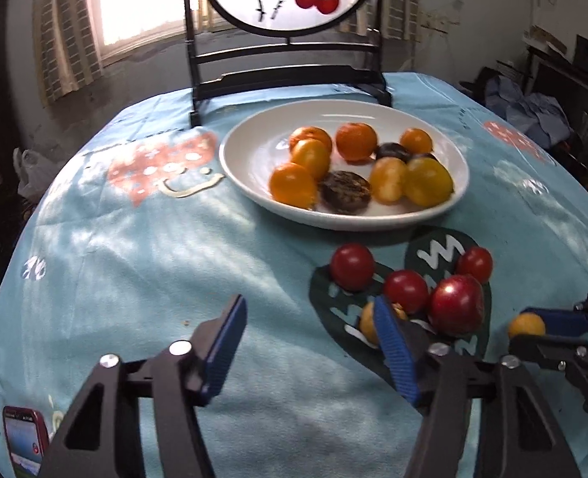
whether the light blue patterned cloth at x=139, y=267 is farther from the viewer than the white plate at x=241, y=166
Return a boolean.
false
whether the large red plum at x=456, y=304 is farther from the viewer than point x=415, y=260
Return a boolean.
false
whether point x=144, y=196 is farther from the viewer than point x=203, y=309
Return a boolean.
true
whether point x=486, y=368 is farther from the viewer than point x=239, y=375
Return a boolean.
false
whether point x=143, y=182 is farther from the viewer than point x=291, y=233
Return a boolean.
true
Could you work out the distance between point x=144, y=196 and point x=143, y=182?
0.028 m
